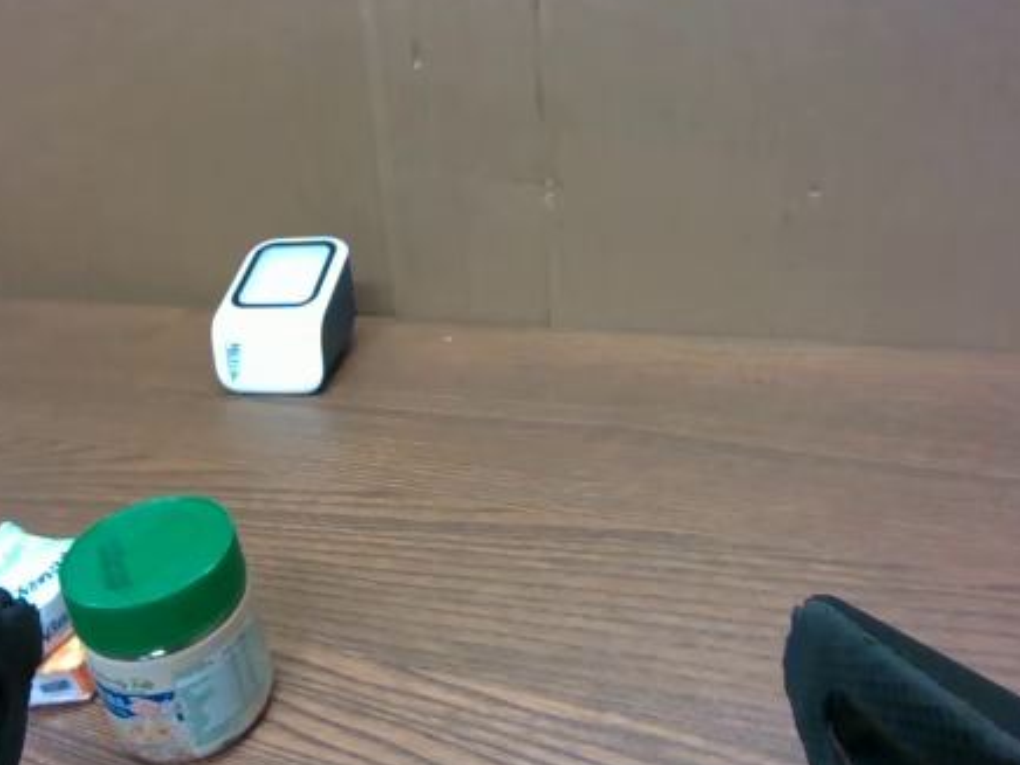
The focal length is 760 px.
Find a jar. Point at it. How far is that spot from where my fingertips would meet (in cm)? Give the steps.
Where the fingertips would meet: at (424, 631), depth ≈ 9.5 cm
Jar: at (155, 579), depth ≈ 27.0 cm
Forward = object depth − fingertip depth = 27.0 − 9.5 = 17.5 cm
Right of the fingertips ≈ -9.6 cm
Down from the fingertips ≈ 4.6 cm
Straight-line distance = √(forward² + right² + down²) = √(17.5² + (-9.6)² + 4.6²) = 20.5 cm
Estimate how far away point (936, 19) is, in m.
0.463
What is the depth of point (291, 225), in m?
0.717
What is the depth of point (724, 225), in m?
0.564
